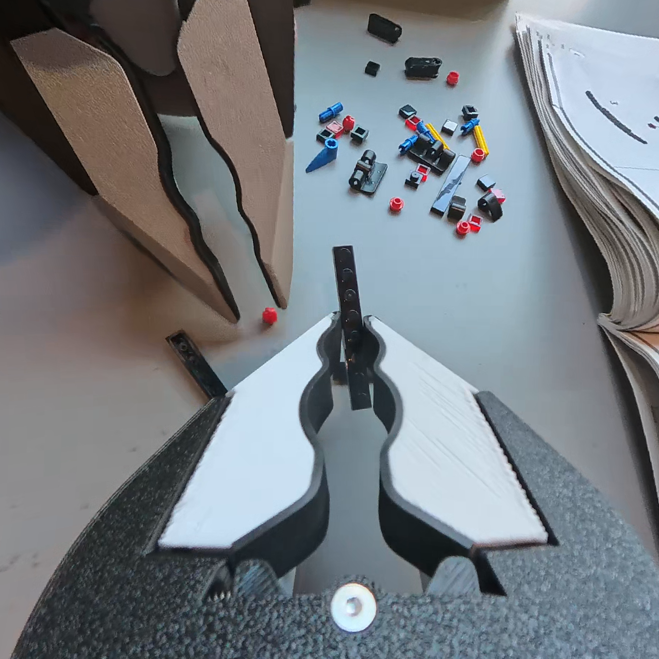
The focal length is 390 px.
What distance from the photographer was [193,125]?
0.231 m

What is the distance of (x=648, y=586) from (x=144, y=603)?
74 mm

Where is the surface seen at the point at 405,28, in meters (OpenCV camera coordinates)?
(0.055, -0.210, 0.289)

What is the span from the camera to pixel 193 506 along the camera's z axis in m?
0.068

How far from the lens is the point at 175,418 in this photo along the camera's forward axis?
159 mm

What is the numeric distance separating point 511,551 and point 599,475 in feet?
0.459

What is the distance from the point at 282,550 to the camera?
0.066m

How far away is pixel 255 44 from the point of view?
5.09 inches

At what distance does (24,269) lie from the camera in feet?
0.602

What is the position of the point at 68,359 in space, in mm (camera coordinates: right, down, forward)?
(-106, 14, 167)

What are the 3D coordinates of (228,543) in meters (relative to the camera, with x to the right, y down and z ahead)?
(-0.016, 0.035, 0.062)

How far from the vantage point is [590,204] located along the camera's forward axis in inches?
8.02

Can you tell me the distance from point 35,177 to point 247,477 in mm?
208

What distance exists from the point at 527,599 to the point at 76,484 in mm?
155

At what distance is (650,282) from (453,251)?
0.090 meters

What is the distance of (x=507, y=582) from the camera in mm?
54

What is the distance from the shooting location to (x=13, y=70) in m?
0.122
